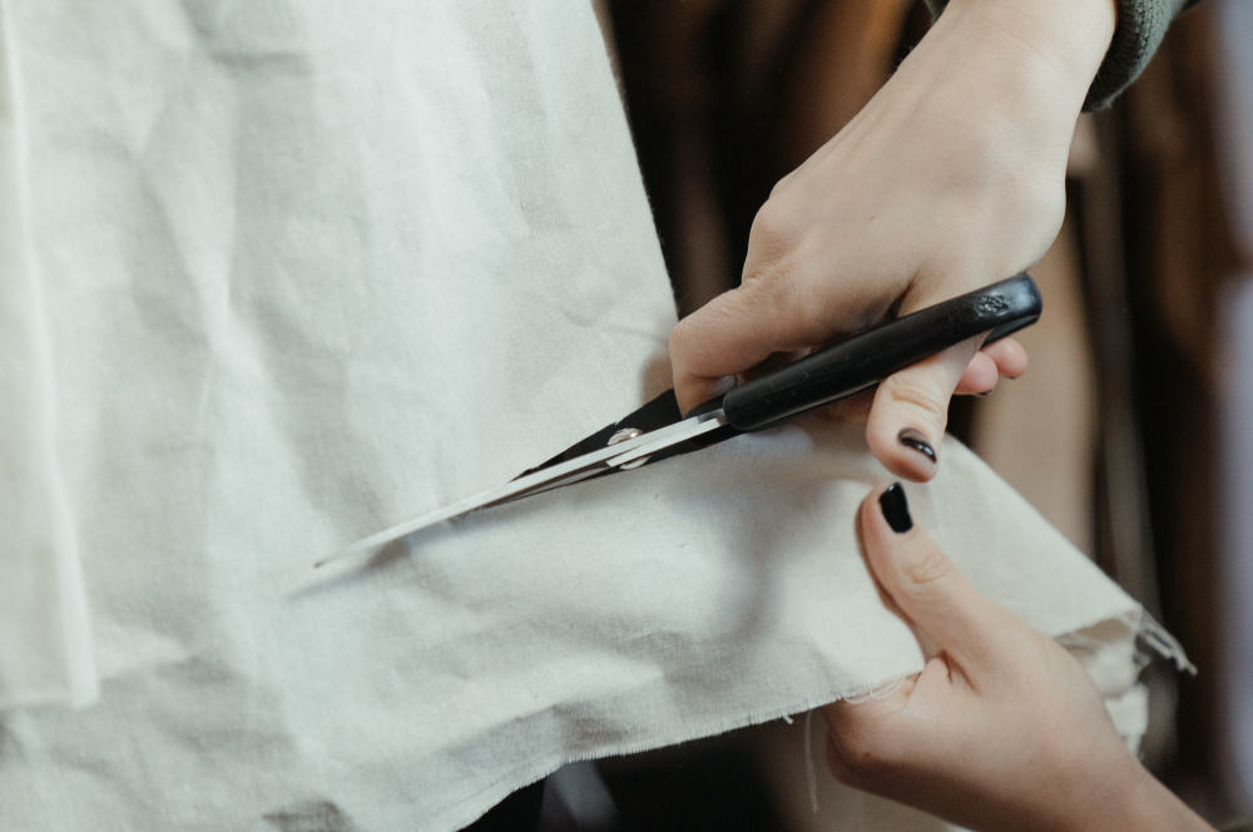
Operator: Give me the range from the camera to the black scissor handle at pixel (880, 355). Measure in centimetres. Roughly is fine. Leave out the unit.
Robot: 28
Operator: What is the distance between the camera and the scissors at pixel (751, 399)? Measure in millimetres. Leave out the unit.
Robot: 297
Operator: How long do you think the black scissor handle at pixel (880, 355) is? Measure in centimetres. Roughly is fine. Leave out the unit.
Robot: 9
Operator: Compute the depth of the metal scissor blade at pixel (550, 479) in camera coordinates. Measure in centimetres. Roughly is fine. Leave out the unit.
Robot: 30
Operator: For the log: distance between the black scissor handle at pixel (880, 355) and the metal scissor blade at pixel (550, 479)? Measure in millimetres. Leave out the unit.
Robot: 94
